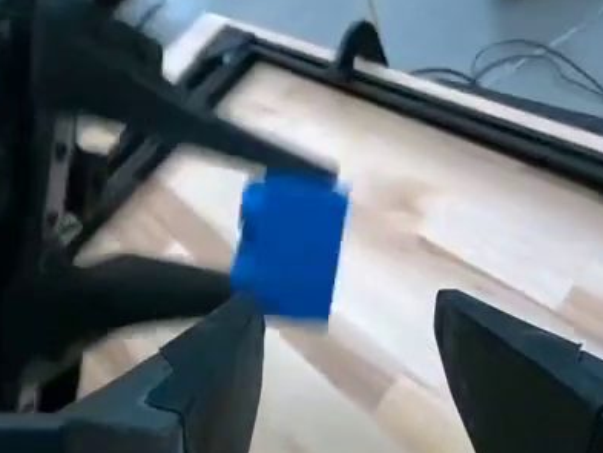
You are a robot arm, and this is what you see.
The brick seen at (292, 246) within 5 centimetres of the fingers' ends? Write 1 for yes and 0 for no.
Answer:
1
